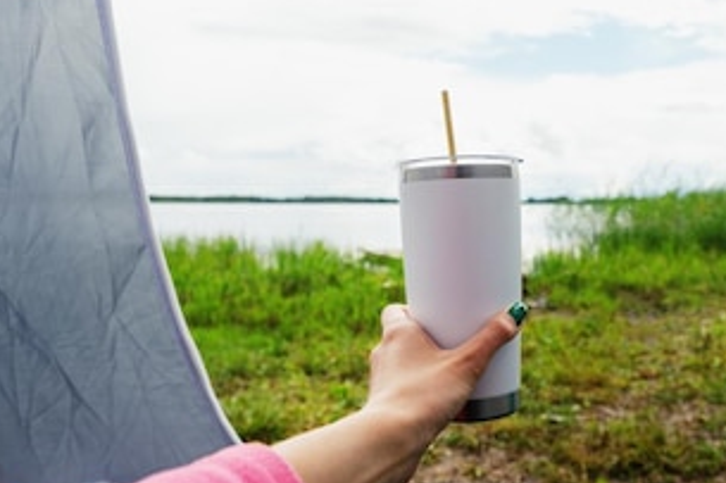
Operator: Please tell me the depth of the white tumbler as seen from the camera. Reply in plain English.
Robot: Looks like 82 cm.
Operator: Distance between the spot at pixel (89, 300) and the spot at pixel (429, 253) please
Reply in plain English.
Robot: Looks like 48 cm.
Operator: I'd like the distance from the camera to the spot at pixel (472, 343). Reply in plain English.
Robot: Roughly 81 cm.
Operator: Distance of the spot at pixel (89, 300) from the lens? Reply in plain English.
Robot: 117 cm from the camera.
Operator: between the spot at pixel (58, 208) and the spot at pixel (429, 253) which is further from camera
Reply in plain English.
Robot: The more distant is the spot at pixel (58, 208).
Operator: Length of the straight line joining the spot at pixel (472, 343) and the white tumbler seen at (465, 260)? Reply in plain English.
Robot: Somewhere around 6 cm.
